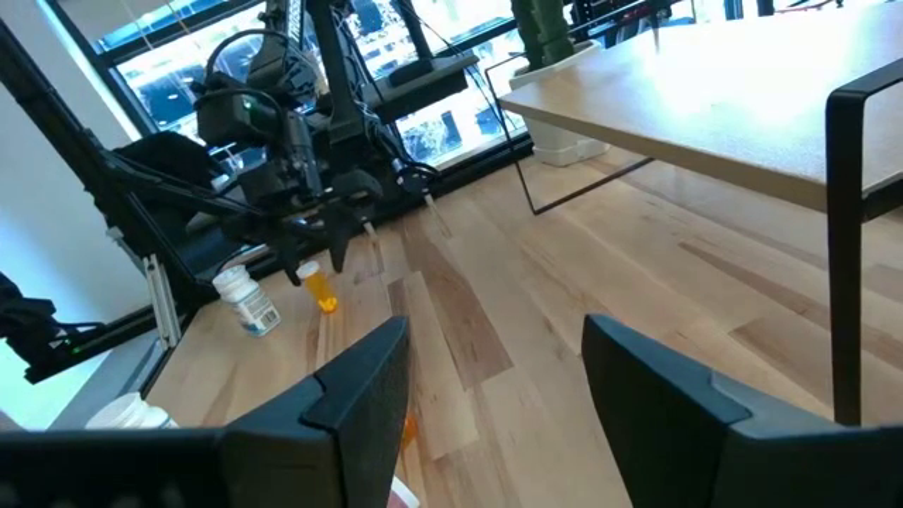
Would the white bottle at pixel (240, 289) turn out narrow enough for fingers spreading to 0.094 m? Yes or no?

yes

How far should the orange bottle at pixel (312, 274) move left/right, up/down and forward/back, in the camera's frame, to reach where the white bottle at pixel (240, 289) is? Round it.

0.08 m left / 0.02 m down / 0.00 m back

